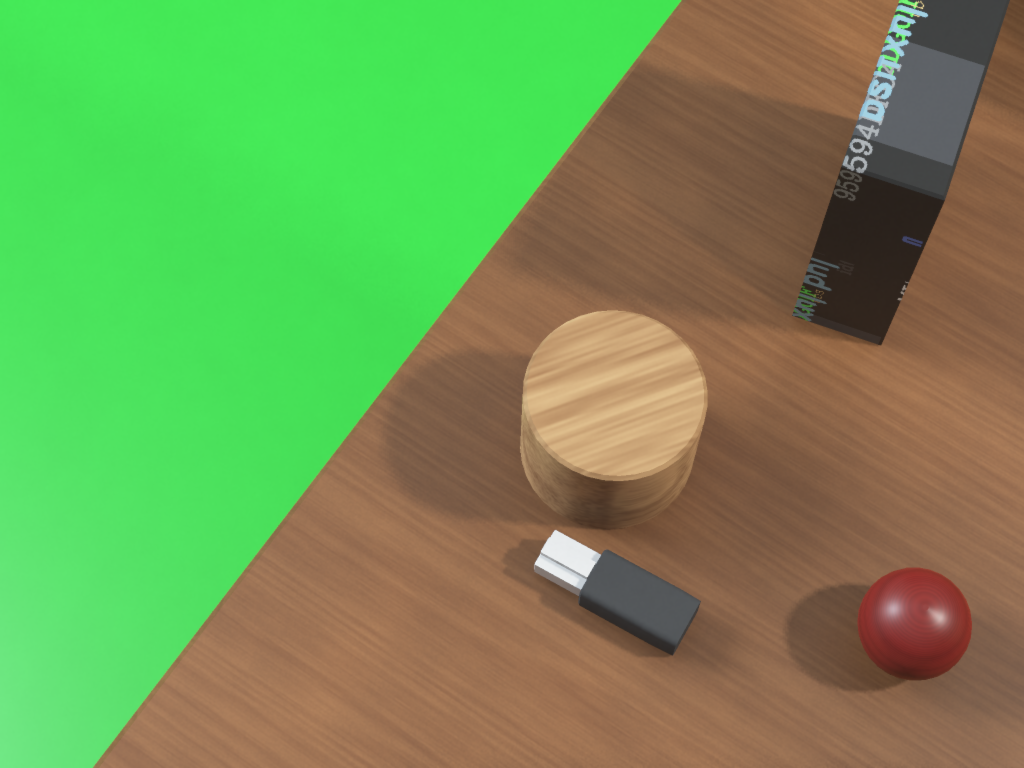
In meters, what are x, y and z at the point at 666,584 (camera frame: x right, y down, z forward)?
(0.042, 0.055, 0.558)

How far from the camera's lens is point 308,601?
568 mm

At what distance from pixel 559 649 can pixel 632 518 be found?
42mm

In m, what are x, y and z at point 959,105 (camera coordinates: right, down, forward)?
(0.116, -0.072, 0.528)

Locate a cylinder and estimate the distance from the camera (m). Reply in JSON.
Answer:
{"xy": [611, 418], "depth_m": 0.546}

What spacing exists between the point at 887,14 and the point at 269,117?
43.28 inches

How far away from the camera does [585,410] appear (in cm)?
54.7

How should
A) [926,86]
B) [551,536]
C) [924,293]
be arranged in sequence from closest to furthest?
[926,86] < [551,536] < [924,293]

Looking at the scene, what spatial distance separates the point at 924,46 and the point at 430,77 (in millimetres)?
1201

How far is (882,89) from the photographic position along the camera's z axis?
529mm

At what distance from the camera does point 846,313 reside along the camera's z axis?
59.0 centimetres

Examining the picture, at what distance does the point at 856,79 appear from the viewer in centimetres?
63.7

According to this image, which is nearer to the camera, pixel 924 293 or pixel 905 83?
pixel 905 83

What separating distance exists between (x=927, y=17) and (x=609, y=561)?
0.555ft

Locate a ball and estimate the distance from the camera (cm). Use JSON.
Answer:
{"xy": [914, 624], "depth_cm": 53.7}

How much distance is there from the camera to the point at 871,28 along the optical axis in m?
0.644

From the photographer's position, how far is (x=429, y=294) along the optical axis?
5.350 ft

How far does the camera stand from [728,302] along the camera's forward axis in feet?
1.988
